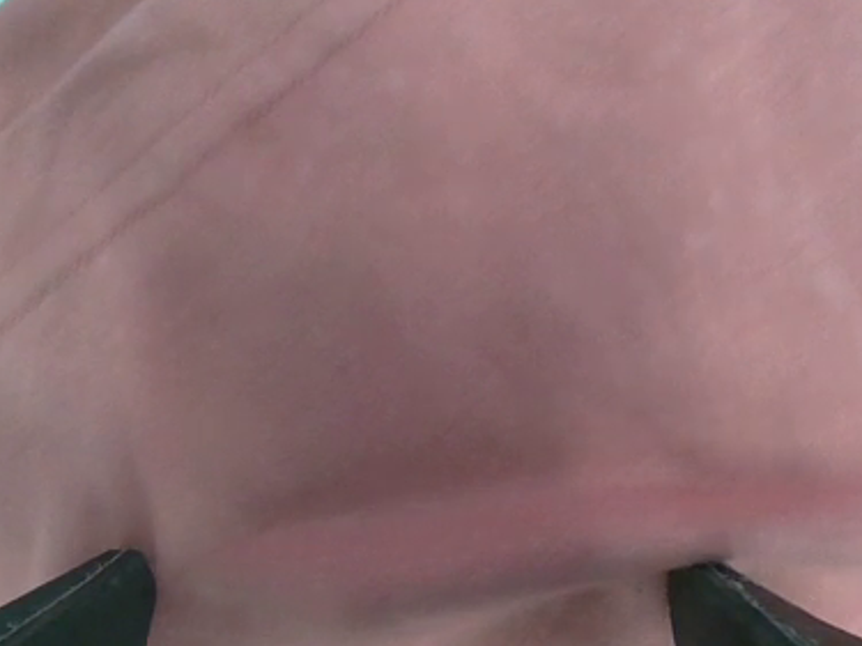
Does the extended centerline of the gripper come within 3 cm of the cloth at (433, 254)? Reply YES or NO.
NO
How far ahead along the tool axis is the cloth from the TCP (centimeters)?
2.9 cm
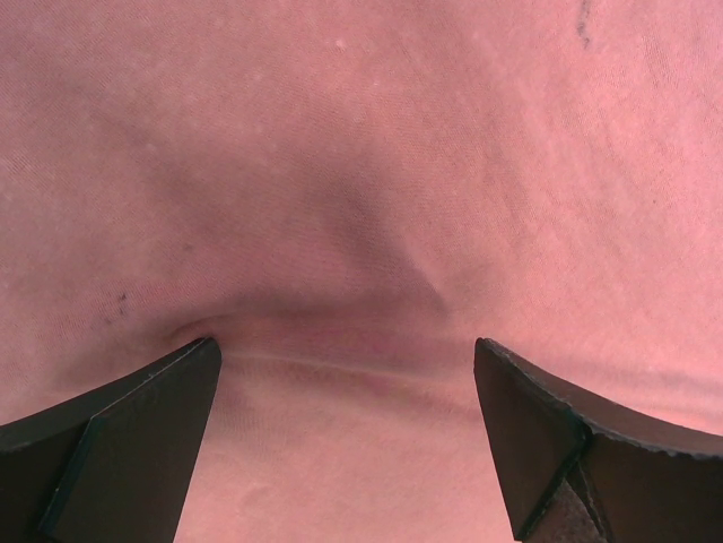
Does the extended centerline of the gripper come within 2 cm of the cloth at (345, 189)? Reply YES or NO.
NO
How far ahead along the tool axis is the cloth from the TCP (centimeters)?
3.5 cm
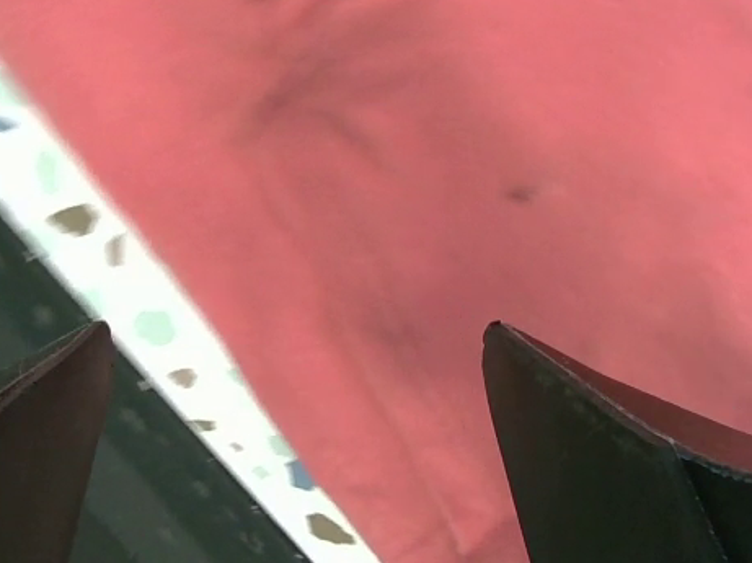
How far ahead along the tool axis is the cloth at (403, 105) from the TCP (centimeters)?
8.0 cm
